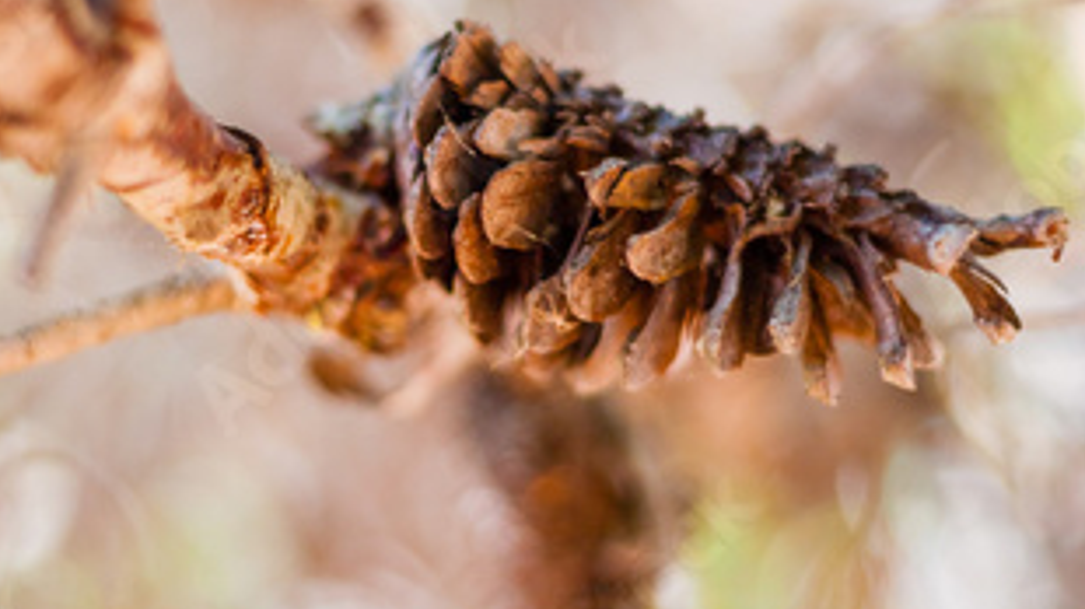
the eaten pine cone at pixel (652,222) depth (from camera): 13 cm
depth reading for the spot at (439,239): 14 cm
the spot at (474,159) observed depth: 14 cm
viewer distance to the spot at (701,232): 13 cm
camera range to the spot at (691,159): 13 cm
